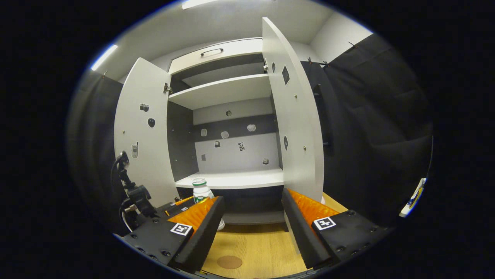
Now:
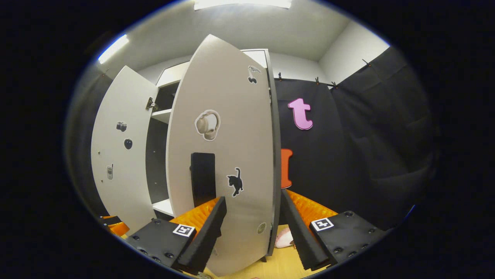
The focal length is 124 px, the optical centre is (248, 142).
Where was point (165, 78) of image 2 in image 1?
[174, 66]
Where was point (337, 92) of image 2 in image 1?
[329, 70]
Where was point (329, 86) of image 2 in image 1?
[321, 65]
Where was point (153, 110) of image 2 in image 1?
[169, 93]
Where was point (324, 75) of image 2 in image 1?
[316, 56]
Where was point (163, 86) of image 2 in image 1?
[174, 73]
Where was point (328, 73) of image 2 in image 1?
[319, 54]
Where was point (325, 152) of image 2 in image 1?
[324, 122]
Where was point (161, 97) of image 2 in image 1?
[174, 83]
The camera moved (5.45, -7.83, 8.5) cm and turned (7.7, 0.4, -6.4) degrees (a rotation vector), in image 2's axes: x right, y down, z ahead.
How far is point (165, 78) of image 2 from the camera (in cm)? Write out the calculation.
Match in image 1: (174, 66)
Lens distortion: too large to triangulate
Depth by eye ≈ 37.1 cm
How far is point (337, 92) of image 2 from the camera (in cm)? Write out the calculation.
Match in image 1: (329, 70)
Lens distortion: too large to triangulate
Depth by eye ≈ 78.0 cm
